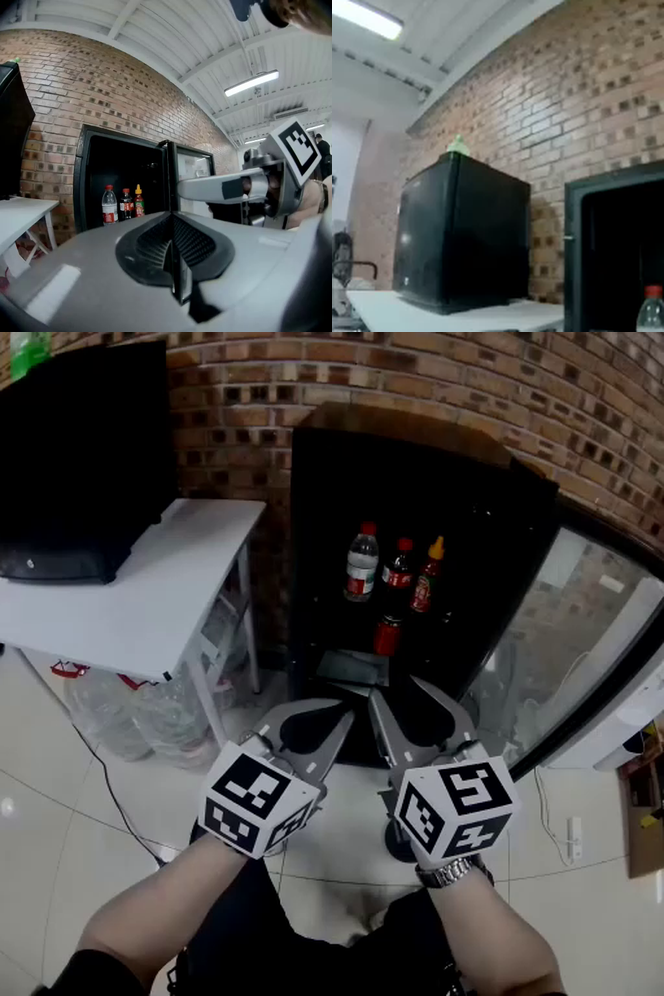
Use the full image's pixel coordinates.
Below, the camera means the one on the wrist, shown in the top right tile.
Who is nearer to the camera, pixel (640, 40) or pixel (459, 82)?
pixel (640, 40)
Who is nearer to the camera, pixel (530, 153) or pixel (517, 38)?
pixel (530, 153)
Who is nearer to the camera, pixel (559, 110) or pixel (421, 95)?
pixel (559, 110)
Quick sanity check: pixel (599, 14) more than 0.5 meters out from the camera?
Yes.
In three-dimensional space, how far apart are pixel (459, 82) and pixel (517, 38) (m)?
0.744
